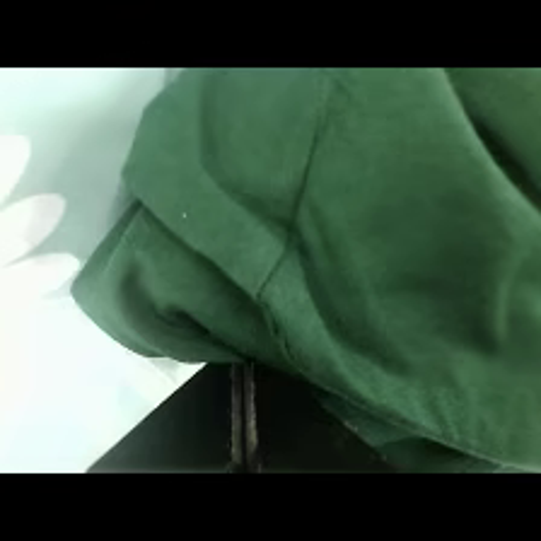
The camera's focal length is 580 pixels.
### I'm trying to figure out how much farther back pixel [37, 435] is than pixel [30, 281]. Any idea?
Approximately 26 mm

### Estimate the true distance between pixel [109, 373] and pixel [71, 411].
Approximately 18 mm

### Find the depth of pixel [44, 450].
Approximately 193 mm

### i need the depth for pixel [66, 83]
Approximately 148 mm

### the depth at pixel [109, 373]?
Approximately 199 mm

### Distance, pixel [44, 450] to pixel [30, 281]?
Approximately 65 mm

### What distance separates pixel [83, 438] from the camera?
Approximately 203 mm

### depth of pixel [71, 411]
Approximately 194 mm

